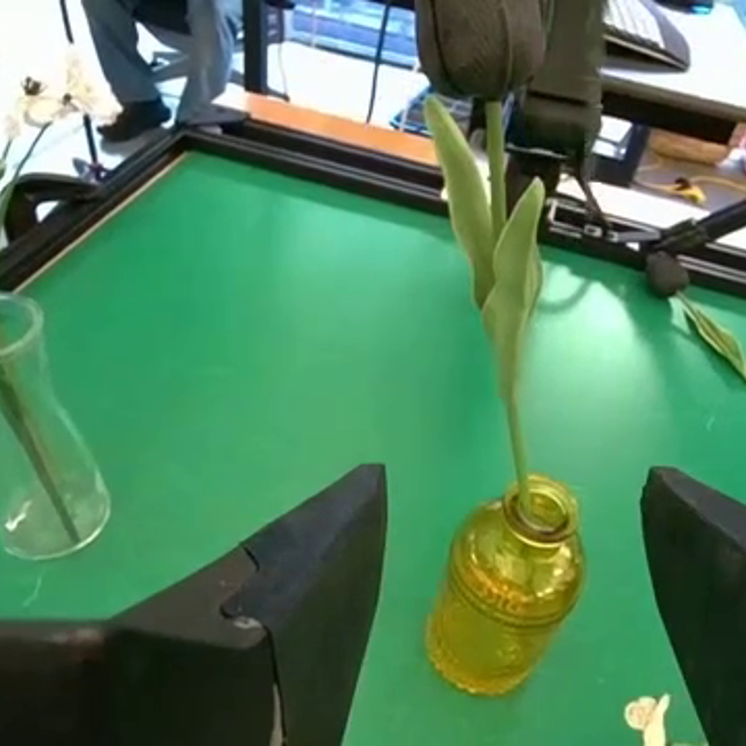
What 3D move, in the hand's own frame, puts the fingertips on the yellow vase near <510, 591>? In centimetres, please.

right: 1.9 centimetres, down: 12.7 centimetres and forward: 14.1 centimetres

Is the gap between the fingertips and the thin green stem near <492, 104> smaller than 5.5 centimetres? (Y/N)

N

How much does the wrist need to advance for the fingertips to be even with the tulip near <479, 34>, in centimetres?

approximately 9.7 centimetres

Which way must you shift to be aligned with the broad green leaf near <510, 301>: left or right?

right

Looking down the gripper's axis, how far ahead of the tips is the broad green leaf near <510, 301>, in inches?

approximately 4.6 inches

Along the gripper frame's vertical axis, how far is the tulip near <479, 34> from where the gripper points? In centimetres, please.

up: 8.1 centimetres

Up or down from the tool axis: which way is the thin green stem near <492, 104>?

up

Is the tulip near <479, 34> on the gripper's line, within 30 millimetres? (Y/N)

N

